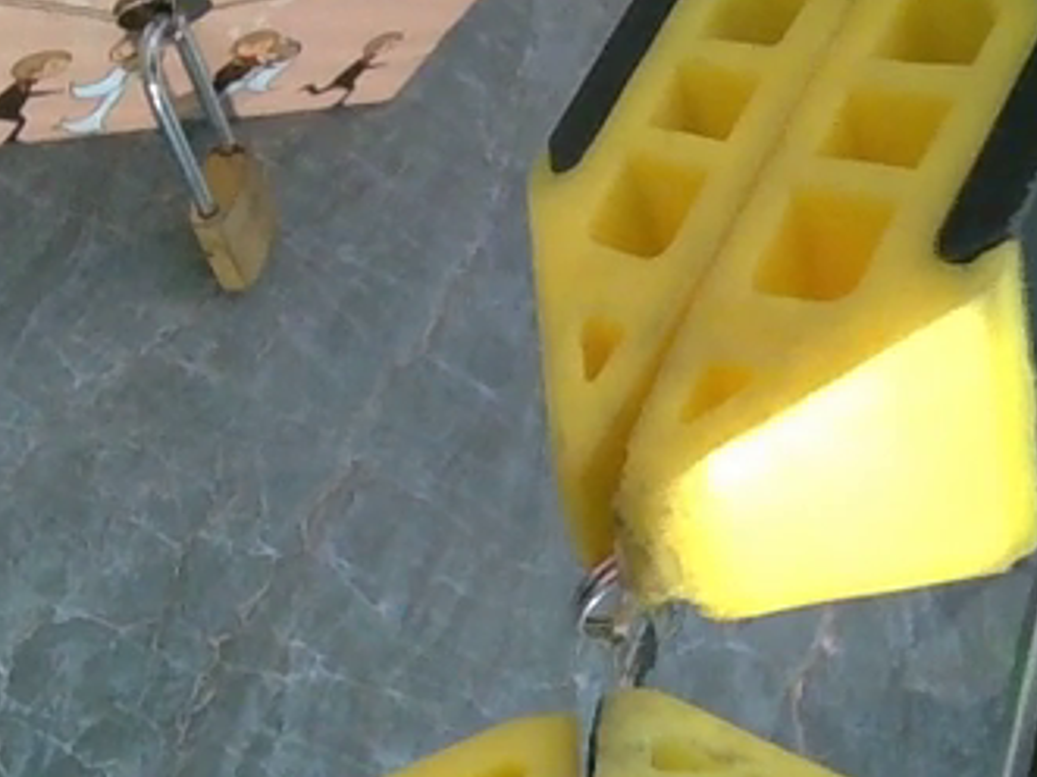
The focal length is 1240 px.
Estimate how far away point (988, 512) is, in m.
0.103
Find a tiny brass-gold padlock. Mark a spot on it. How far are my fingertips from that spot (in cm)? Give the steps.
Where the fingertips would meet: pixel (608, 763), depth ≈ 9.4 cm
Tiny brass-gold padlock: pixel (236, 239), depth ≈ 30.2 cm
Forward = object depth − fingertip depth = 30.2 − 9.4 = 20.8 cm
Right of the fingertips ≈ -8.9 cm
Down from the fingertips ≈ -5.1 cm
Total distance = √(forward² + right² + down²) = √(20.8² + (-8.9)² + (-5.1)²) = 23.2 cm
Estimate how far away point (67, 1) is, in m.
0.257
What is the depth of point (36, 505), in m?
0.256
